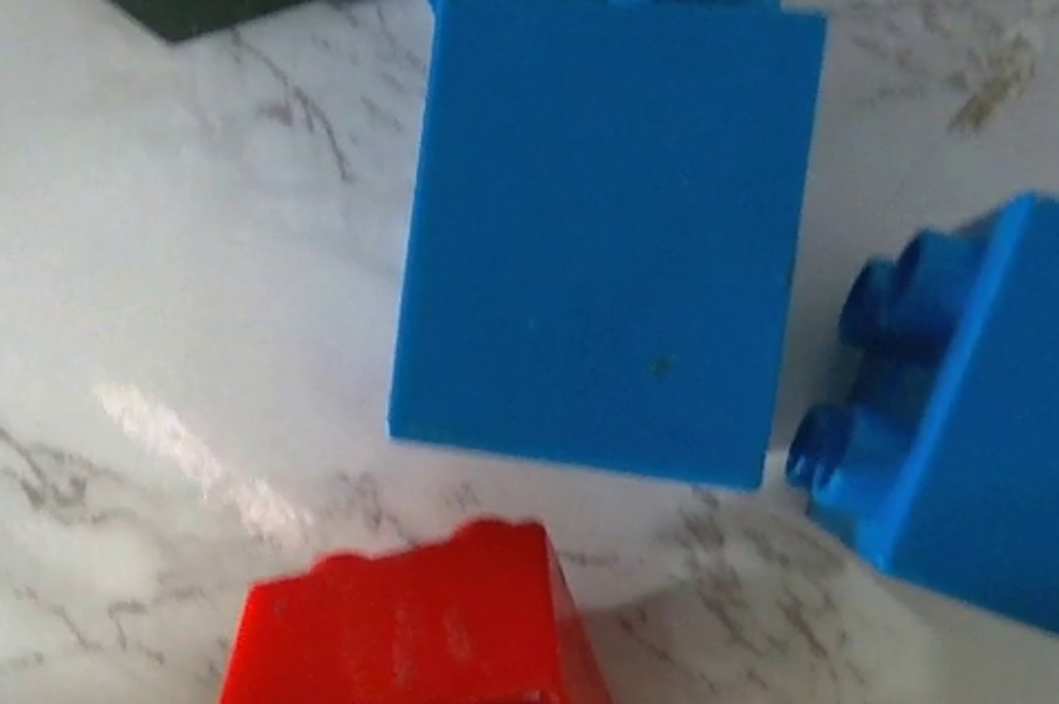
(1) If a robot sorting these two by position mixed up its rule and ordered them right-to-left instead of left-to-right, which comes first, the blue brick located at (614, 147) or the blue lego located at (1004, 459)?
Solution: the blue lego
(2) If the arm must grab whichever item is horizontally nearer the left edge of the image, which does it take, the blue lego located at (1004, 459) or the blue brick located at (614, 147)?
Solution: the blue brick
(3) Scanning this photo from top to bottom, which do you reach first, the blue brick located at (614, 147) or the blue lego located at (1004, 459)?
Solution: the blue brick
